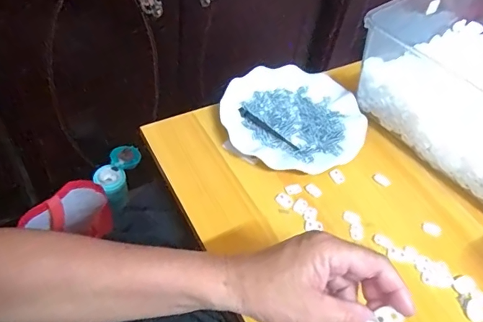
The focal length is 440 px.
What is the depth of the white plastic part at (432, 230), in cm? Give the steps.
Opposite edges: (421, 224), (441, 233)
Actual size: about 2.5 cm
Apparent size = sqrt((441 - 421)^2 + (233 - 224)^2) = 22 px
Depth = focal length * actual size / apparent size = 440 * 2.5 / 22 = 50.0 cm
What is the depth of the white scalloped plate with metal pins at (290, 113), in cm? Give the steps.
Opposite edges: (220, 119), (367, 119)
Actual size: about 19.5 cm
Apparent size = 367 - 220 = 147 px
Depth = focal length * actual size / apparent size = 440 * 19.5 / 147 = 58.4 cm
